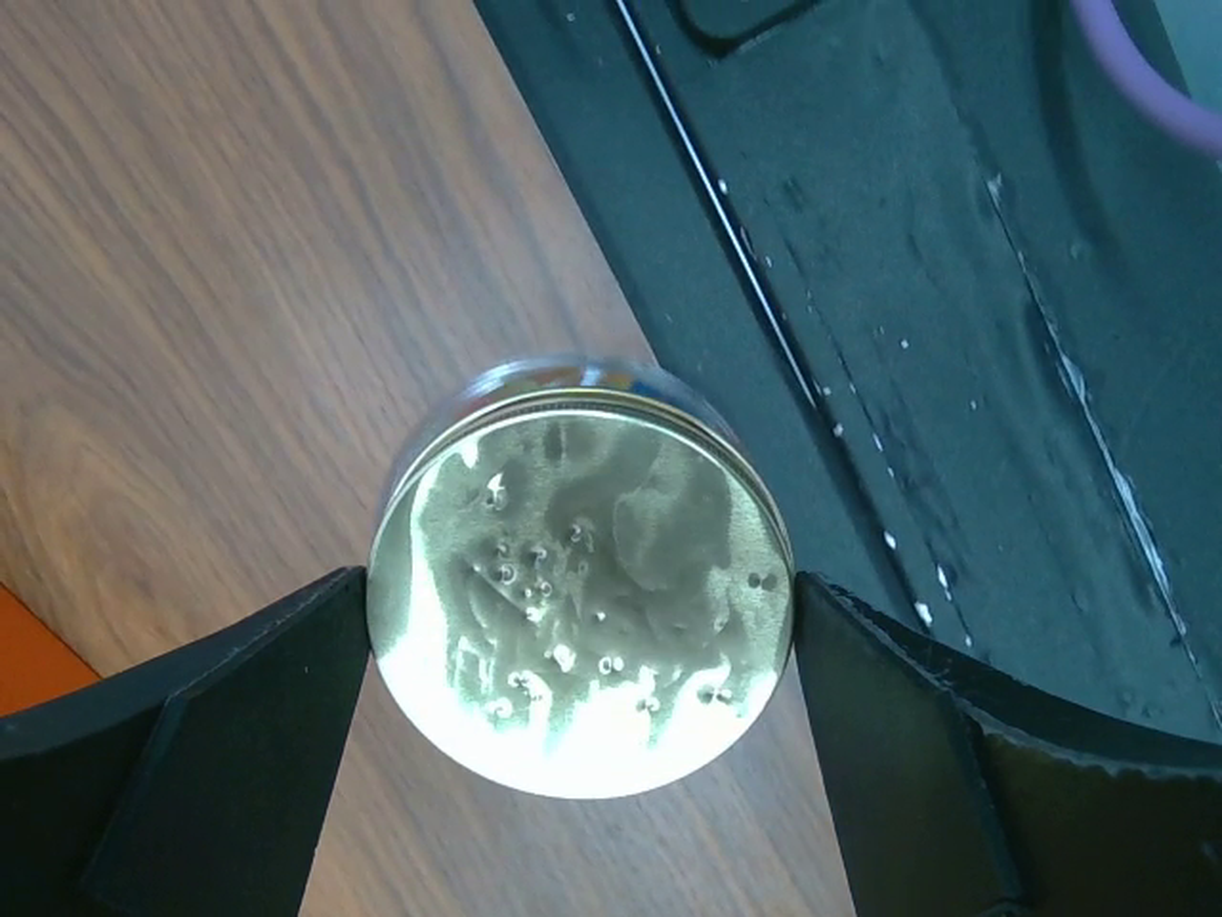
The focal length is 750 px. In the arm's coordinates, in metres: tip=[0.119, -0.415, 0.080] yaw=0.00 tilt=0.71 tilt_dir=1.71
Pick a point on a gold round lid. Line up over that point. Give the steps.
Gold round lid: at (583, 568)
Spot straight below the gripper: (582, 587)
Gap right in the image: about 0.003 m
Gap up in the image: about 0.008 m
Image right, in the arm's axes = (cos(yaw), sin(yaw)) = (cos(0.00), sin(0.00)) = (1.000, 0.000)
Image up, in the arm's axes = (-sin(yaw), cos(yaw)) = (0.000, 1.000)
Move = gap right * image right + gap up * image up = 0.003 * (1.000, 0.000) + 0.008 * (0.000, 1.000) = (0.003, 0.008) m
New position = tip + move = (0.119, -0.415) + (0.003, 0.008) = (0.122, -0.407) m
Length of the move = sqrt(0.003^2 + 0.008^2) = 0.009 m
Lined up before moving (within 0.02 m)? 0.009 < 0.02, so yes
